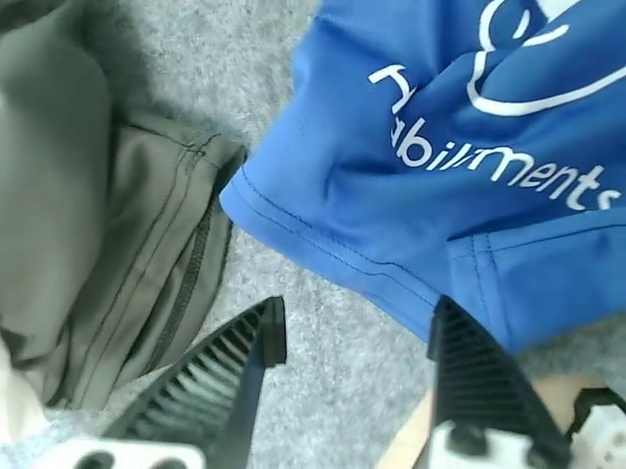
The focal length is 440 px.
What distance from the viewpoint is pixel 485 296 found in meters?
0.16

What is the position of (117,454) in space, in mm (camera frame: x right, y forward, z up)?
(-30, 72, -36)

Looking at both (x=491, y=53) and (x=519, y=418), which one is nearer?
(x=519, y=418)

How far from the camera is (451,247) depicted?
168 millimetres

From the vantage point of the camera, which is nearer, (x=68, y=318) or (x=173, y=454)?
(x=173, y=454)

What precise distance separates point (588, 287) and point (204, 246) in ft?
0.51

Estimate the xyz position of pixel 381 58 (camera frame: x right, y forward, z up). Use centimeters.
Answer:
(2.7, 15.6, 6.0)

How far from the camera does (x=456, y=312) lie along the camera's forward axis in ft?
0.39

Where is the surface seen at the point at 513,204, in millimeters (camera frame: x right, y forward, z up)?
(78, 166, 9)

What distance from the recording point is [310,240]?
167 millimetres

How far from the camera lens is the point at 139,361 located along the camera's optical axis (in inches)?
8.28

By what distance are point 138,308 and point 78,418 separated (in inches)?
3.48

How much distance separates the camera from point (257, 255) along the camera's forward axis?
20.2 centimetres

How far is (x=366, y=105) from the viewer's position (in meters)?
0.15

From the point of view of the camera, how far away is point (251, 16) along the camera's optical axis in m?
0.18

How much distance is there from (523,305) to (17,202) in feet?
0.61

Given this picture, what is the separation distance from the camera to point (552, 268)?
0.16m

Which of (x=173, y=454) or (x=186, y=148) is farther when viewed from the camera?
(x=186, y=148)

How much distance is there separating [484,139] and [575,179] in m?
0.04

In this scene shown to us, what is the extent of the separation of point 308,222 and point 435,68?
0.230ft

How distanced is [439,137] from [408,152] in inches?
0.49
